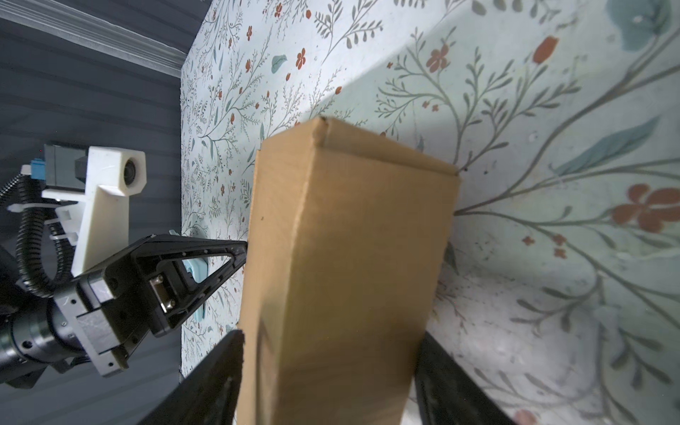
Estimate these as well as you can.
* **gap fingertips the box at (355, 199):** 6.0cm.
